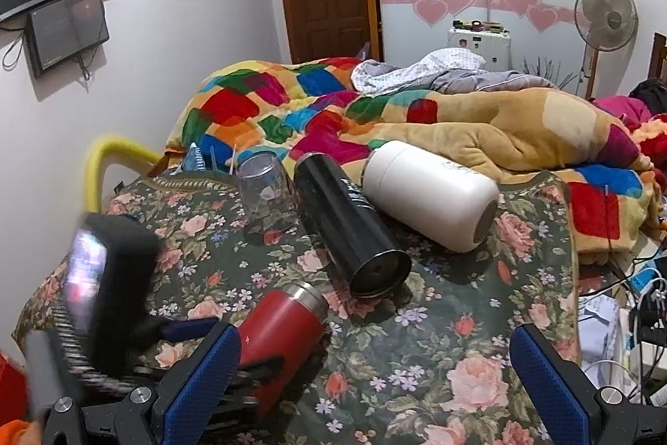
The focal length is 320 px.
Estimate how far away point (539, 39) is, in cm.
160.2
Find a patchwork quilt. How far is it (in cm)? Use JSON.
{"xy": [383, 118], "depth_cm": 79.2}
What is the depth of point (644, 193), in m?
0.50
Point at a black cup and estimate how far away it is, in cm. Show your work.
Location: (351, 227)
Edge pixels: (322, 242), (372, 206)
Span in pixels = sqrt((372 - 322)^2 + (242 - 206)^2) = 62 px
Physical span ≈ 6.1 cm
Depth = focal length * physical span / span in pixels = 320 * 6.1 / 62 = 31.5 cm
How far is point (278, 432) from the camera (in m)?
0.22
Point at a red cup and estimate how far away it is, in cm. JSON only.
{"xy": [284, 336], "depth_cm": 23.2}
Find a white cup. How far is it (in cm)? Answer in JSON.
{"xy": [429, 196], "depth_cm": 30.5}
